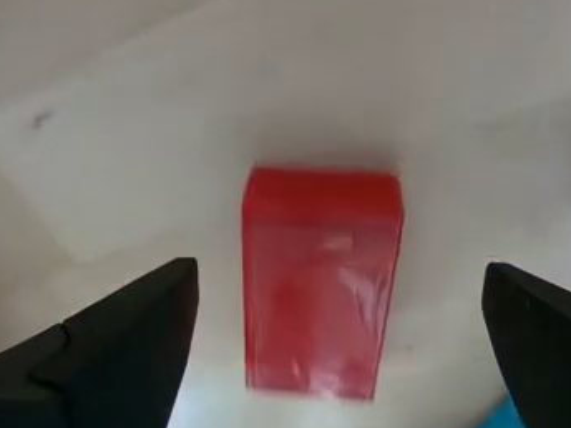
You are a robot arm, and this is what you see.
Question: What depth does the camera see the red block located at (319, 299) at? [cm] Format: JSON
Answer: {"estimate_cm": 12.0}

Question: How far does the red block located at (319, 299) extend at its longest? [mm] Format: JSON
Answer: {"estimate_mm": 57}

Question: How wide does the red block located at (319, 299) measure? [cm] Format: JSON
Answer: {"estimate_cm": 3.3}

